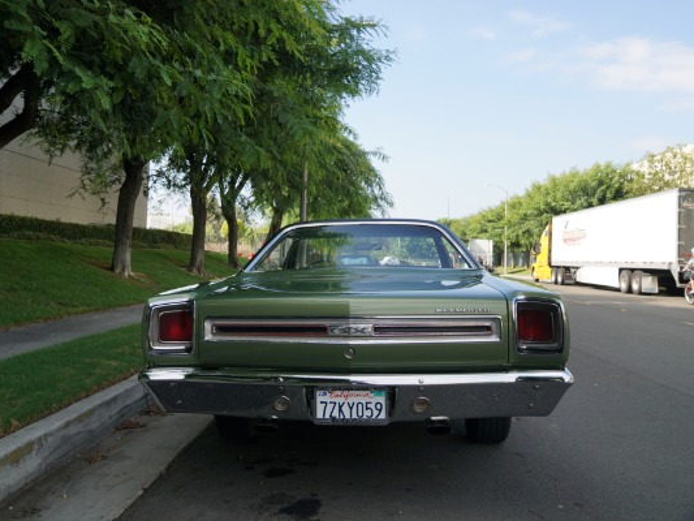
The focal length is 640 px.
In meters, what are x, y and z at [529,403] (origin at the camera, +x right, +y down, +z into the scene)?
(0.96, 0.75, 3.42)

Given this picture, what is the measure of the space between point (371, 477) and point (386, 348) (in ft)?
3.44

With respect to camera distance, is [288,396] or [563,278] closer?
[288,396]

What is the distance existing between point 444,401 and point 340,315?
0.70m

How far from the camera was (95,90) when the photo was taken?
20.8 ft

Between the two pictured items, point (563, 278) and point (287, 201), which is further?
point (563, 278)

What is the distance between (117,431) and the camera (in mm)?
4974

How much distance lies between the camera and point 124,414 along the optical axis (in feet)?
17.4

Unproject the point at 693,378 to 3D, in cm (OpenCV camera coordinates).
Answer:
(390, 133, 733)

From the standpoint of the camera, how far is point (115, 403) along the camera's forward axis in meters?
5.19

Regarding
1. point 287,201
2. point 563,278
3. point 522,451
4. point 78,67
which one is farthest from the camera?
point 563,278

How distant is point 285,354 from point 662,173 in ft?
134

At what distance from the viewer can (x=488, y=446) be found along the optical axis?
15.3 ft

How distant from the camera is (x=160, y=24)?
8638 millimetres

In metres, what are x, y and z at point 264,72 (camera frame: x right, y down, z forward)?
(-1.59, -3.65, 12.50)

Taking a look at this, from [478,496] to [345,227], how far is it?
2431mm

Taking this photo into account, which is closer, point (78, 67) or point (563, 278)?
point (78, 67)

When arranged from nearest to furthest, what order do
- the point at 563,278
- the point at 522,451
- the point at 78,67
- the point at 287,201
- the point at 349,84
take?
the point at 522,451 → the point at 78,67 → the point at 349,84 → the point at 287,201 → the point at 563,278

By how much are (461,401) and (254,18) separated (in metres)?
6.98

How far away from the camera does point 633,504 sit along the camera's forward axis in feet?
11.8

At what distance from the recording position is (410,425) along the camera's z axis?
5193 mm

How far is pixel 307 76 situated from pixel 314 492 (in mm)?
10761

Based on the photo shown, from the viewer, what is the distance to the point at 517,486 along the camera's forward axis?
3.84 m
